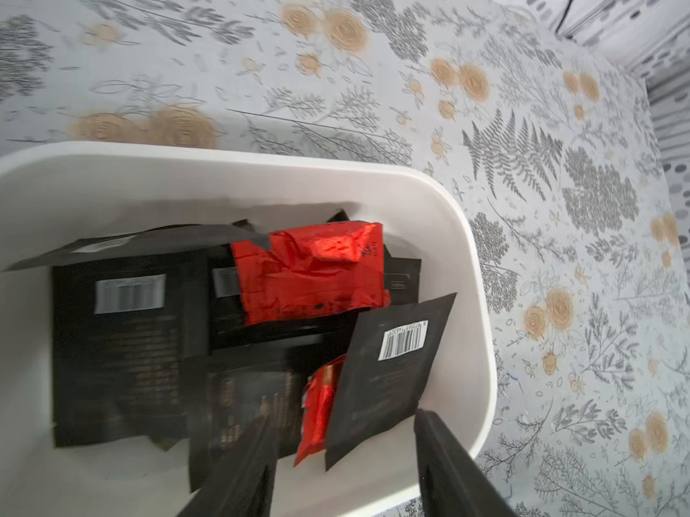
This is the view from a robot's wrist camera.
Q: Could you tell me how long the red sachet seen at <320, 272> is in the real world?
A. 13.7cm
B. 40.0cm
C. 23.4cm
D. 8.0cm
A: D
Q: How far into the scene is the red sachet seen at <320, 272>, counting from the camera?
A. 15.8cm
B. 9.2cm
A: A
